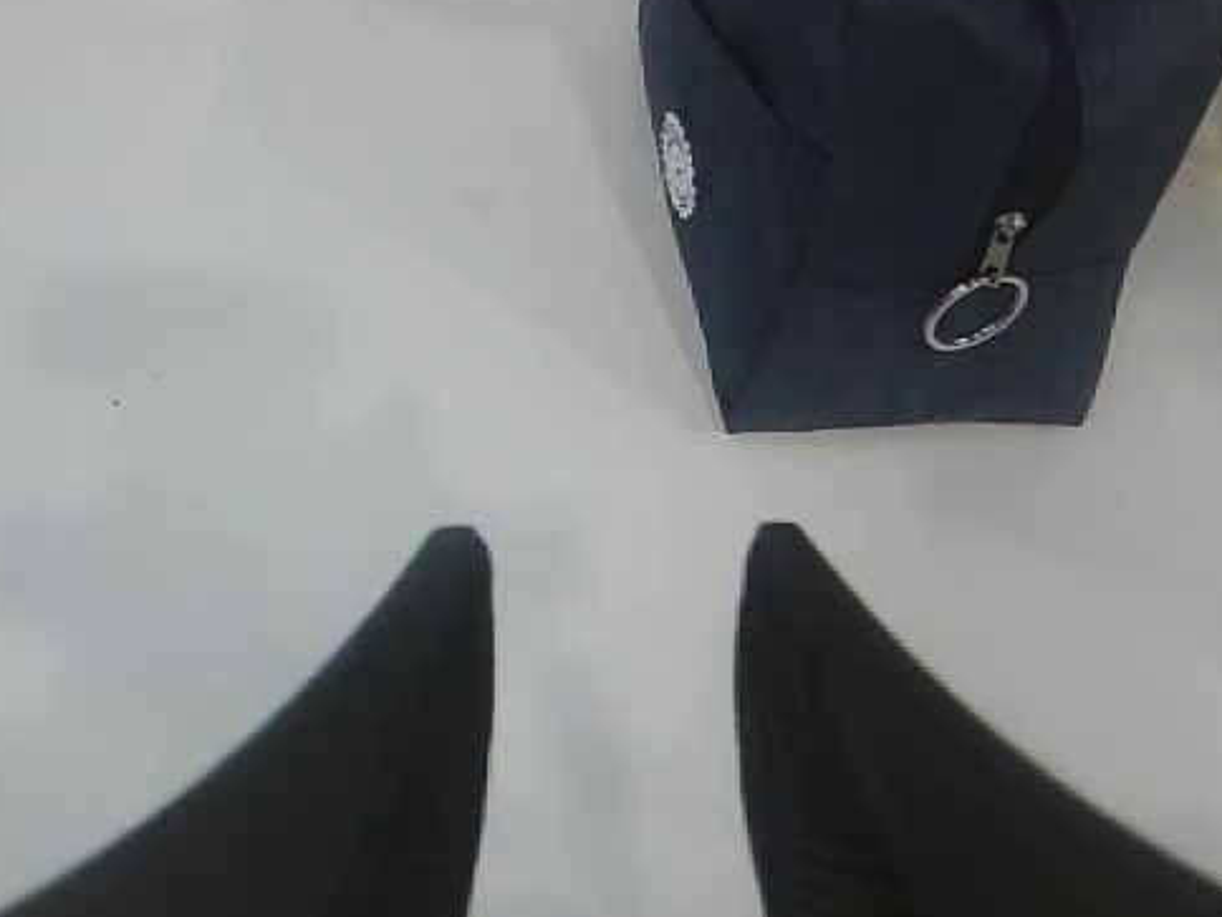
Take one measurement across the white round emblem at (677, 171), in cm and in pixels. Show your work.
Physical size ≈ 3.7 cm
Edges: (668, 111), (686, 221)
Size in the image = √((686 − 668)² + (221 − 111)²) = 111 px
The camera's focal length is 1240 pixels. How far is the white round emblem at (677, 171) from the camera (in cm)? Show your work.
Distance from the camera = focal length × physical size / size in the image = 1240 × 3.7 / 111 = 41.3 cm
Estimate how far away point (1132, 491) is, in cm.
41.2
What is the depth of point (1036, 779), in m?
0.076
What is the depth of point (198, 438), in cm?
41.4
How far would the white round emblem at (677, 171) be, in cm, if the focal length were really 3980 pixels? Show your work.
Distance from the camera = focal length × physical size / size in the image = 3980 × 3.7 / 111 = 132.7 cm
